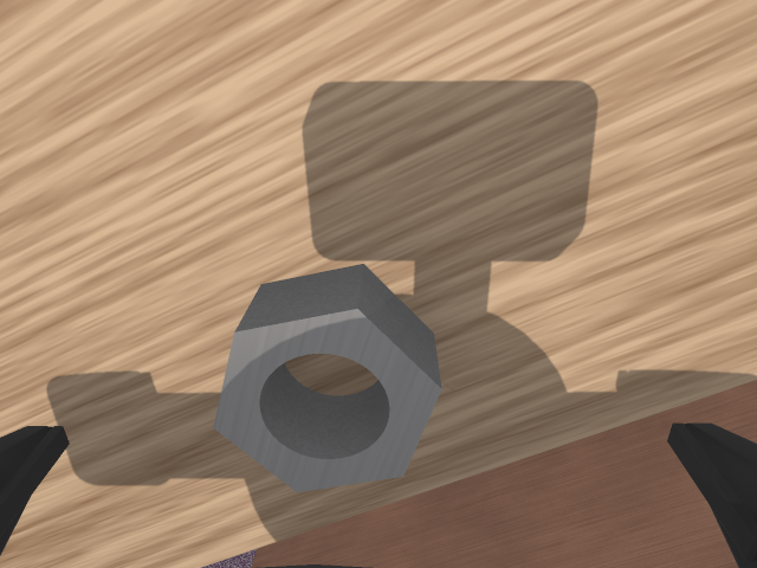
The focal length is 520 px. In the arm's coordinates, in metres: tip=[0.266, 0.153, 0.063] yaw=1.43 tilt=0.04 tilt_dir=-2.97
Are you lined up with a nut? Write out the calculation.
Nut: pixel (317, 421)
Going straight down, the gripper lands at: (371, 345)
Error right in the image ≈ -0.012 m
Error up in the image ≈ -0.013 m
Image right, in the arm's axes = (cos(yaw), sin(yaw)) = (cos(1.43), sin(1.43)) = (0.140, 0.990)
Image up, in the arm's axes = (-sin(yaw), cos(yaw)) = (-0.990, 0.140)
Move = error right · image right + error up · image up = -0.012 · (0.140, 0.990) + (-0.013) · (-0.990, 0.140) = (0.011, -0.014) m
Goal = tip + move = (0.266, 0.153) + (0.011, -0.014) = (0.277, 0.139) m
Distance to move = √(0.011² + (-0.014)²) = 0.018 m
Lined up (within 0.02 m)? 0.018 < 0.02, so yes
